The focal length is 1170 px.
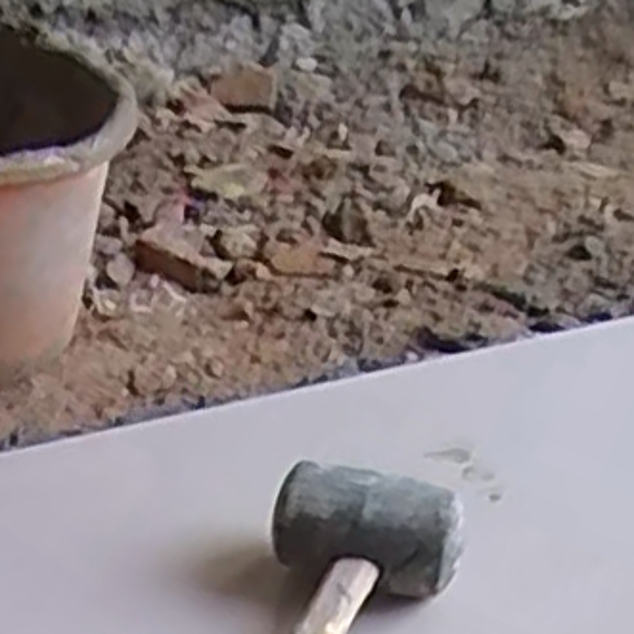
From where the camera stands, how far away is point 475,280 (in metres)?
0.946

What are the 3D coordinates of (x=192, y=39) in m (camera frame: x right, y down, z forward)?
(-0.163, -0.358, 1.557)

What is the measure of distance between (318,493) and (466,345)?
0.308 meters

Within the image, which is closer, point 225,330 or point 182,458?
point 182,458

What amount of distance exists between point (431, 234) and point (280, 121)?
35.0 centimetres

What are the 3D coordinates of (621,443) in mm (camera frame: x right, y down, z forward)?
(183, 77, 709)

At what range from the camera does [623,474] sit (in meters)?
0.681

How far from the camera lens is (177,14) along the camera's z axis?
1575 millimetres

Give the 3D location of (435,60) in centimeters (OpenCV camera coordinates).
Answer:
(14.0, -30.2, 144.0)

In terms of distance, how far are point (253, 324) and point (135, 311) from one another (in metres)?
0.099

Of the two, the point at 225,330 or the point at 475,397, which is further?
the point at 225,330

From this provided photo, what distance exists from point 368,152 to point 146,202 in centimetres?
25.3

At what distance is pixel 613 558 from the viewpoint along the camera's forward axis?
2.057 feet

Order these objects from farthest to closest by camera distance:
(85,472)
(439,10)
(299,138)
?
(439,10) → (299,138) → (85,472)

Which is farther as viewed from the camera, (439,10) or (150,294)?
(439,10)

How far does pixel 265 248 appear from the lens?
3.251ft

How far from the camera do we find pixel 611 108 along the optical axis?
1363 mm

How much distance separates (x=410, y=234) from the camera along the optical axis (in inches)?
40.63

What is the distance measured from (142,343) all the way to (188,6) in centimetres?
81.2

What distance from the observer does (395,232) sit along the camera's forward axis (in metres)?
1.041

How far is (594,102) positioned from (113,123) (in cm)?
78.4

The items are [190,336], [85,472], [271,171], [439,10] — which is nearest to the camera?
[85,472]

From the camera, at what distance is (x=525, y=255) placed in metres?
1.024
